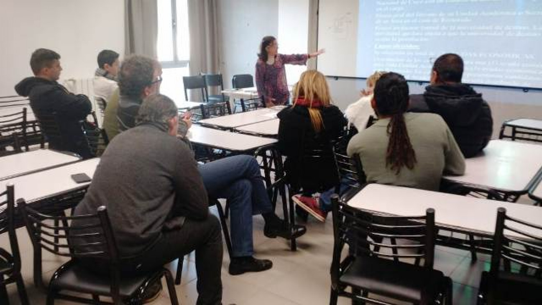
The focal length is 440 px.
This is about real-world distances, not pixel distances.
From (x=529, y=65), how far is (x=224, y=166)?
3607 mm

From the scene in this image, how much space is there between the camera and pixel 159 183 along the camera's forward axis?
1741mm

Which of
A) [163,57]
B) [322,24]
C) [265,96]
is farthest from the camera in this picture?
[163,57]

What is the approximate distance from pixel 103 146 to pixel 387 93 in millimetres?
1931

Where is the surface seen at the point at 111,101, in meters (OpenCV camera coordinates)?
(-1.05, -0.34, 2.87)

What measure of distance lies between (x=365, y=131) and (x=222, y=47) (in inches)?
225

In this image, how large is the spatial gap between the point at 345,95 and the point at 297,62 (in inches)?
44.5

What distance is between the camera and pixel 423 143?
2.06 meters

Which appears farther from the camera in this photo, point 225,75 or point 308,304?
point 225,75

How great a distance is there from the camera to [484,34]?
4.65m

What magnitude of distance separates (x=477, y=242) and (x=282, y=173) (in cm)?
152

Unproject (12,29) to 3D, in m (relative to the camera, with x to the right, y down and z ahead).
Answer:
(-3.01, -1.44, 5.09)

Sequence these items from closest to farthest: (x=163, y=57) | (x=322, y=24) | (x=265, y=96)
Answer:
(x=265, y=96) → (x=322, y=24) → (x=163, y=57)

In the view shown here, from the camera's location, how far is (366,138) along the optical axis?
6.95 feet

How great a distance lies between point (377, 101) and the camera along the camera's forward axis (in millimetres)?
2143

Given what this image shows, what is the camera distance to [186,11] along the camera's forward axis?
23.2 ft

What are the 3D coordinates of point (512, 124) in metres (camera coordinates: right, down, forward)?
(2.04, -0.24, 3.69)

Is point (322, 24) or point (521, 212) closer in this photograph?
point (521, 212)

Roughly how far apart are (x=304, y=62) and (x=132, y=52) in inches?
104

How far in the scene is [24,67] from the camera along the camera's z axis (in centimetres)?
522

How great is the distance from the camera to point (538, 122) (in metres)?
3.78

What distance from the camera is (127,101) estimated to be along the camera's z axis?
2645mm

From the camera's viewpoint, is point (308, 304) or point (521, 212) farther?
point (308, 304)
